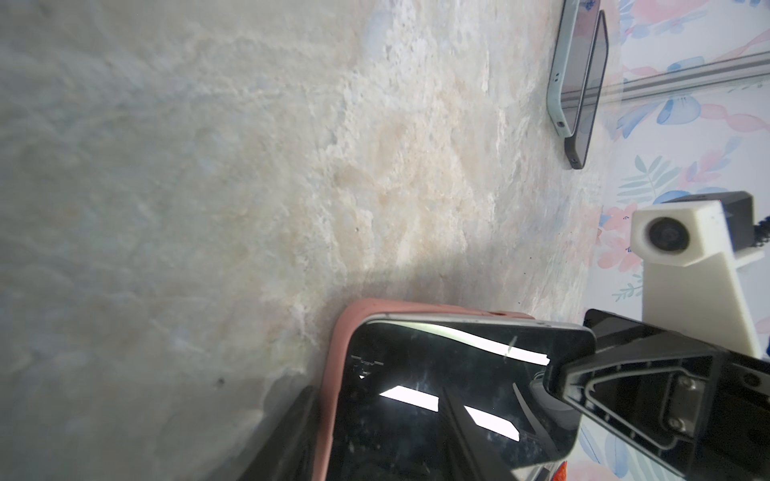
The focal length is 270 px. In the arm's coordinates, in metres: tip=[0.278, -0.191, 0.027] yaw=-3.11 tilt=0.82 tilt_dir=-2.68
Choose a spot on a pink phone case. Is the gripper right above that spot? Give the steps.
Pink phone case: pixel (365, 308)
Spot straight below the gripper: (370, 398)
Error right in the picture ≈ 0.004 m
Error up in the picture ≈ 0.029 m
Picture right, in the arm's axes = (cos(yaw), sin(yaw)) = (cos(-3.11), sin(-3.11)) = (-1.000, -0.032)
Picture up, in the arm's axes = (-sin(yaw), cos(yaw)) = (0.032, -1.000)
Move = error right × picture right + error up × picture up = 0.004 × (-1.000, -0.032) + 0.029 × (0.032, -1.000) = (-0.003, -0.029) m
Target = tip + move = (0.278, -0.191) + (-0.003, -0.029) = (0.275, -0.220) m
Distance to move = √((-0.003)² + (-0.029)²) = 0.029 m
Lined up (within 0.02 m)? 0.029 ≥ 0.02, so no
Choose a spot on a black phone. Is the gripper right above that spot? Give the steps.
Black phone: pixel (487, 359)
Spot straight below the gripper: (370, 398)
Error right in the picture ≈ 0.052 m
Error up in the picture ≈ 0.000 m
Picture right, in the arm's axes = (cos(yaw), sin(yaw)) = (cos(-3.11), sin(-3.11)) = (-1.000, -0.032)
Picture up, in the arm's axes = (-sin(yaw), cos(yaw)) = (0.032, -1.000)
Move = error right × picture right + error up × picture up = 0.052 × (-1.000, -0.032) + 0.000 × (0.032, -1.000) = (-0.052, -0.002) m
Target = tip + move = (0.278, -0.191) + (-0.052, -0.002) = (0.226, -0.193) m
Distance to move = √((-0.052)² + (-0.002)²) = 0.052 m
Lined up (within 0.02 m)? 0.052 ≥ 0.02, so no
